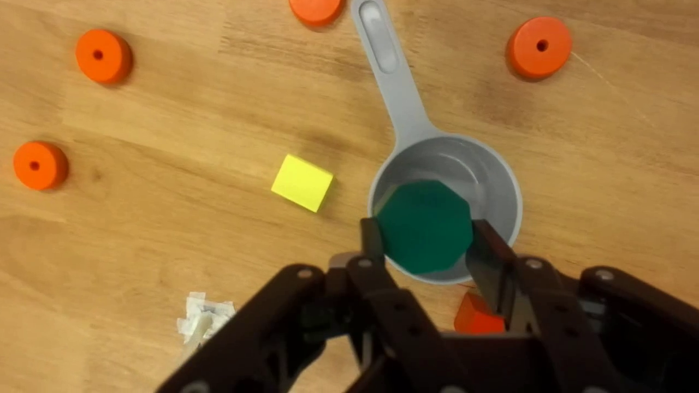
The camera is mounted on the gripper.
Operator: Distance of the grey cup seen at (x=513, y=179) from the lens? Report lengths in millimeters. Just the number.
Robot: 215
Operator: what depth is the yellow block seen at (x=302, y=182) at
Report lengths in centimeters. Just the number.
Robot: 26.1
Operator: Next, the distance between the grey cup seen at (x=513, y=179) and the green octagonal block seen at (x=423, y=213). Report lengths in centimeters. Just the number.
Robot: 8.3
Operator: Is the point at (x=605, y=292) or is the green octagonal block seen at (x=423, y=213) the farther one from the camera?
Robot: green octagonal block seen at (x=423, y=213)
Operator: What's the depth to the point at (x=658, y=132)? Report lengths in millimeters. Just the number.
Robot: 263
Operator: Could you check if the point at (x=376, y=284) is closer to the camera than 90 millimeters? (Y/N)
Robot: N
